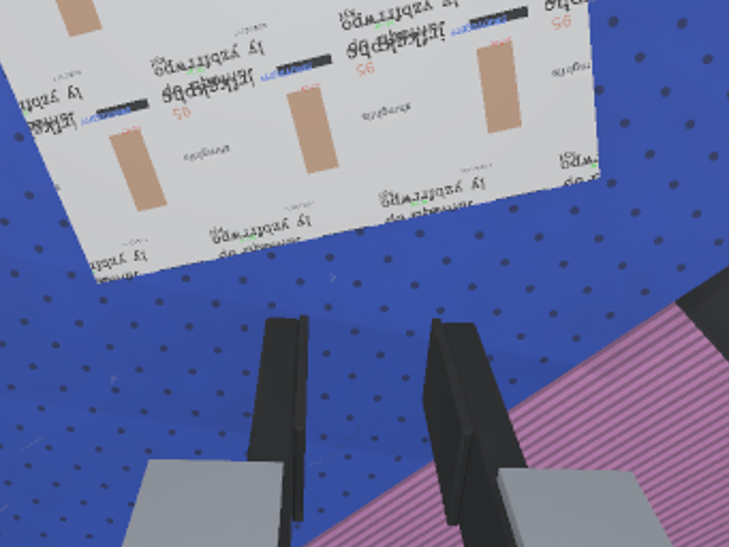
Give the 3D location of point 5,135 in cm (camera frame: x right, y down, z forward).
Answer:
(-13.8, -5.3, 24.0)

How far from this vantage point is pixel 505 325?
11.53 inches

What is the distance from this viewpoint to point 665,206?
26.8 centimetres

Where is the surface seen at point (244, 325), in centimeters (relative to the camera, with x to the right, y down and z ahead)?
(-5.3, 2.3, 28.7)

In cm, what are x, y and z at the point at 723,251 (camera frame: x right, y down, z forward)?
(14.6, -1.0, 27.9)

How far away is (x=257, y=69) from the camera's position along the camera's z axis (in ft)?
0.764

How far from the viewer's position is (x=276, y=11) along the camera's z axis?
223mm

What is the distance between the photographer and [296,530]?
0.350 m

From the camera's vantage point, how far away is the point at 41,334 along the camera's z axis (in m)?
0.285

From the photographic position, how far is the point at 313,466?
0.329m

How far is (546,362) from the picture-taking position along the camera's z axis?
0.303 m

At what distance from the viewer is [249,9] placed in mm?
222
